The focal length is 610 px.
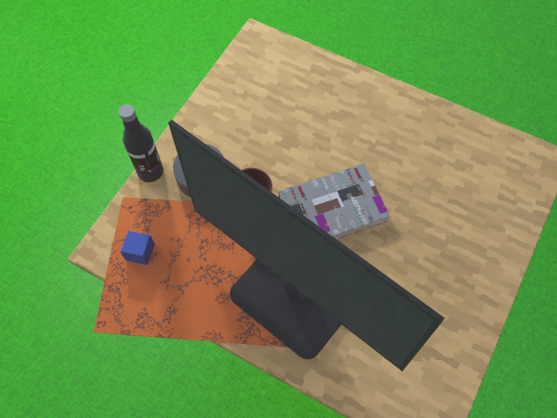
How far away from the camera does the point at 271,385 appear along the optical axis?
208.6 cm

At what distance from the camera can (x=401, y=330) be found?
37.18 inches

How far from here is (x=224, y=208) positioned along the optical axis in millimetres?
1098

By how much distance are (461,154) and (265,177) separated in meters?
0.461

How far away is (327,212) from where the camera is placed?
4.280 ft

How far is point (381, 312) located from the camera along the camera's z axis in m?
0.945

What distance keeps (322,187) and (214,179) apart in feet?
1.221

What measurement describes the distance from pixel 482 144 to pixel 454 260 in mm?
304

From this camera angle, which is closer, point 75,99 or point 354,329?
point 354,329

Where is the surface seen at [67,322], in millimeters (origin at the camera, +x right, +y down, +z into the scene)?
(-754, 406, 2193)

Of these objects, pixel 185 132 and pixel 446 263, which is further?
pixel 446 263

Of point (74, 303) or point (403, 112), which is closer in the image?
point (403, 112)

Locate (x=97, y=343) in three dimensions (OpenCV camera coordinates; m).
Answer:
(-0.635, 0.473, 2.158)

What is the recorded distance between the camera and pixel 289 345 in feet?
3.922

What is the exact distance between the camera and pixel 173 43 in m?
2.761

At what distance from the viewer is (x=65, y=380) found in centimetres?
210.1

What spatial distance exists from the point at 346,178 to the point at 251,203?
41.3 cm
